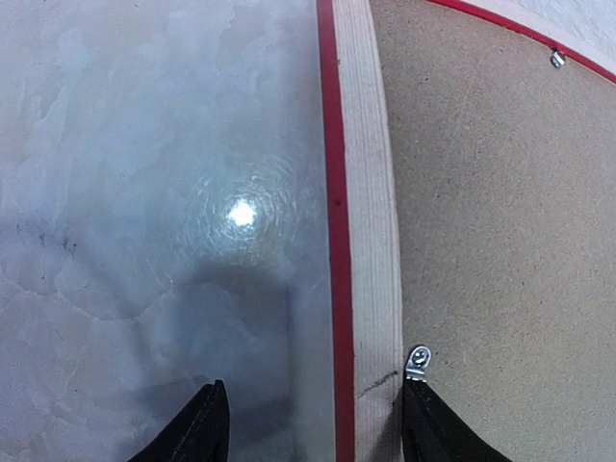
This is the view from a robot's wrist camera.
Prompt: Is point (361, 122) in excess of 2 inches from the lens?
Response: Yes.

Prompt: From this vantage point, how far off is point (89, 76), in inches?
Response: About 3.9 inches.

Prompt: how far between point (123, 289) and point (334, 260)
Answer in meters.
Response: About 0.068 meters.

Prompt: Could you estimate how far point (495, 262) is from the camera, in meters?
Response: About 0.115 meters.

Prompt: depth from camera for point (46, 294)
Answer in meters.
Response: About 0.090 meters.

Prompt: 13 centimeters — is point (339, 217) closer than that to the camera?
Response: Yes.

